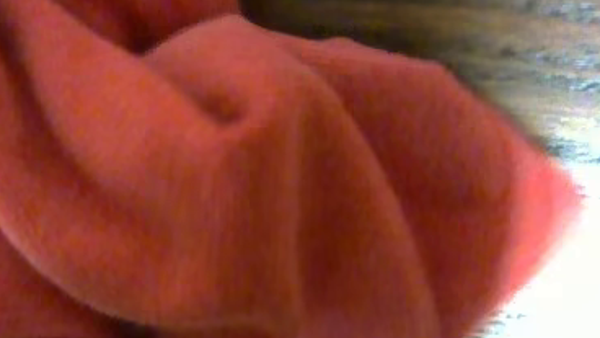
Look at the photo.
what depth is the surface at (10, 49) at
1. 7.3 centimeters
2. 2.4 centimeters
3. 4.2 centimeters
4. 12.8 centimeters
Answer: 1.
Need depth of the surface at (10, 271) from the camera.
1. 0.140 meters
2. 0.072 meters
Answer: 2.
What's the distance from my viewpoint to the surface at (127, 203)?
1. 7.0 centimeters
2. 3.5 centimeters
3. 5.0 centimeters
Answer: 1.
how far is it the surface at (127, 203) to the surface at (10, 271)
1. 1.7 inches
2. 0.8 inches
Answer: 2.
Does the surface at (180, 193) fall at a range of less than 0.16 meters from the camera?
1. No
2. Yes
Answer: 2.
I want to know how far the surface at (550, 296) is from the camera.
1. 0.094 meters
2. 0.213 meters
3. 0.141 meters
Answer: 1.
